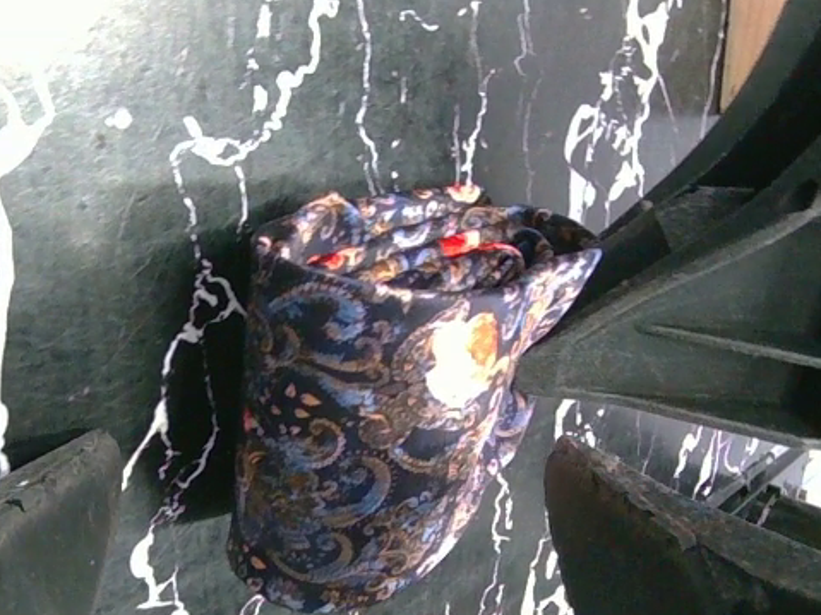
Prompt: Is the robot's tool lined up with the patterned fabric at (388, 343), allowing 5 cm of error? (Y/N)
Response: Y

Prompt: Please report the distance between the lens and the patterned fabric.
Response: 13.2 cm

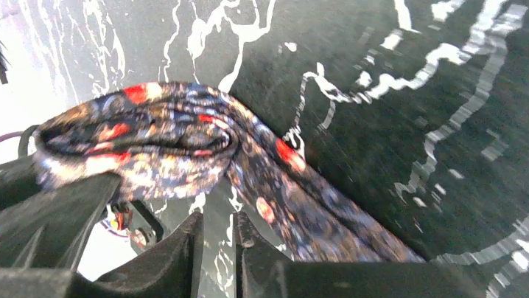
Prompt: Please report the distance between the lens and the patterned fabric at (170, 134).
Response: 14.8 cm

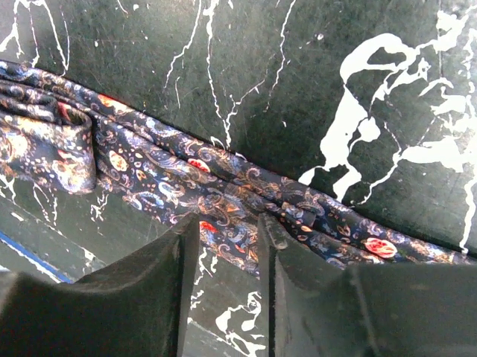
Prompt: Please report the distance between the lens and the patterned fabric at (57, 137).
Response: 15.3 cm

